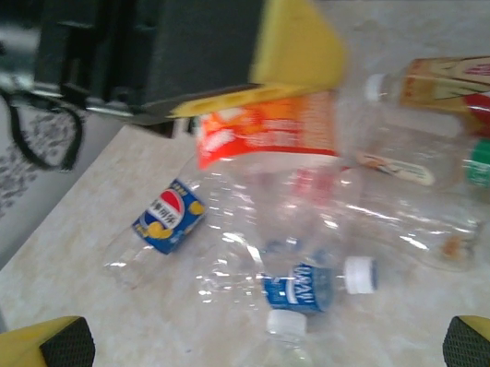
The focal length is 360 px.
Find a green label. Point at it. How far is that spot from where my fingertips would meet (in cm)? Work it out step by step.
Where the fingertips would meet: pixel (270, 334), depth ~ 9.3 cm
Green label: pixel (482, 166), depth ~ 28.6 cm
Ahead = object depth - fingertip depth = 28.6 - 9.3 = 19.3 cm
Right of the fingertips ~ 16.9 cm
Down from the fingertips ~ -6.0 cm
Straight-line distance = sqrt(ahead**2 + right**2 + down**2) = sqrt(19.3**2 + 16.9**2 + (-6.0)**2) = 26.3 cm
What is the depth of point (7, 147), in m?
0.62
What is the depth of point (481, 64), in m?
0.31
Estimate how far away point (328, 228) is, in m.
0.37
